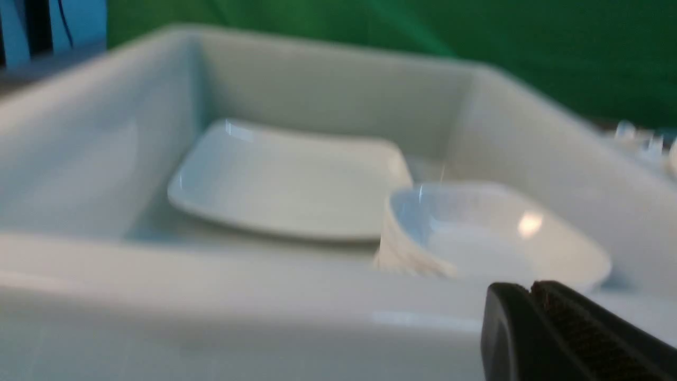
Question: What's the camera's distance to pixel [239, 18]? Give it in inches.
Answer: 23.5 in.

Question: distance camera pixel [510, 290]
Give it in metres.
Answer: 0.108 m.

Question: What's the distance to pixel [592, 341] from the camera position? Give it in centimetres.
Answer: 9.0 cm.

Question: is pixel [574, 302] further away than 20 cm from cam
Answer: No.

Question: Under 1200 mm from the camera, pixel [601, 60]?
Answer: Yes.

